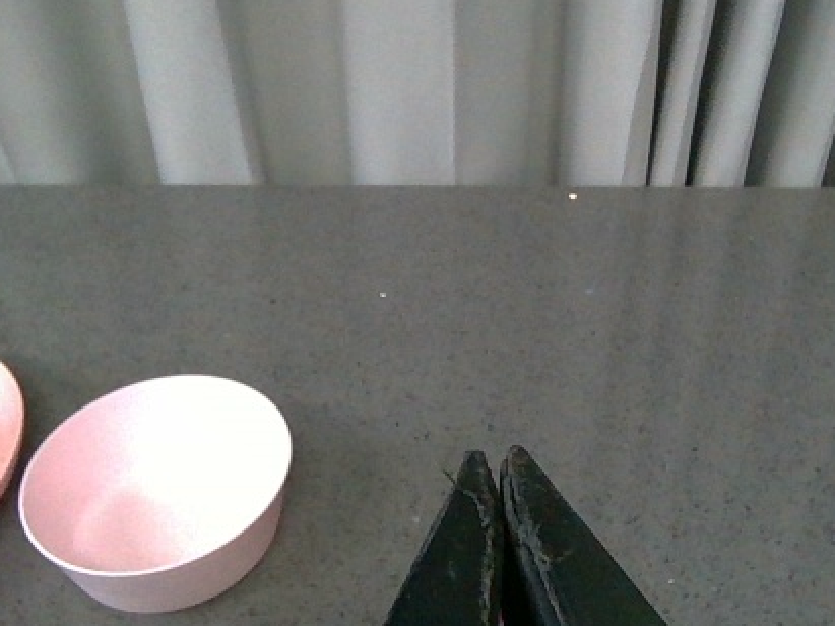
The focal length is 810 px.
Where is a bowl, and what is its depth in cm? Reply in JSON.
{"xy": [153, 492], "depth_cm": 40.6}
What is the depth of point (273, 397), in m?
0.473
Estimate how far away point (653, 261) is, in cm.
60.4
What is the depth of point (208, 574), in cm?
33.9
